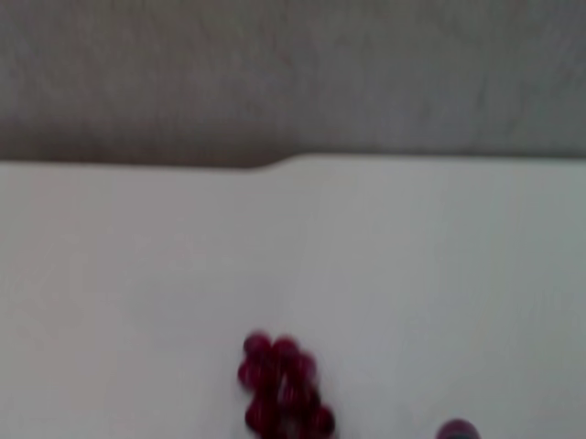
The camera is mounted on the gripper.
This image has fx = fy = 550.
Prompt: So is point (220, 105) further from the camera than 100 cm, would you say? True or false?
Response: False.

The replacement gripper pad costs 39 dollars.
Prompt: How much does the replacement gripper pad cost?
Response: The replacement gripper pad costs 39 dollars.

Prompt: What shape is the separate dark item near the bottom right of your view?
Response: It looks round, like a small ball.

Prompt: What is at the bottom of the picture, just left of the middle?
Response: It looks like a bunch of dark red grapes.

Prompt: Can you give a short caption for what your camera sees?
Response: Red grapes on a white surface

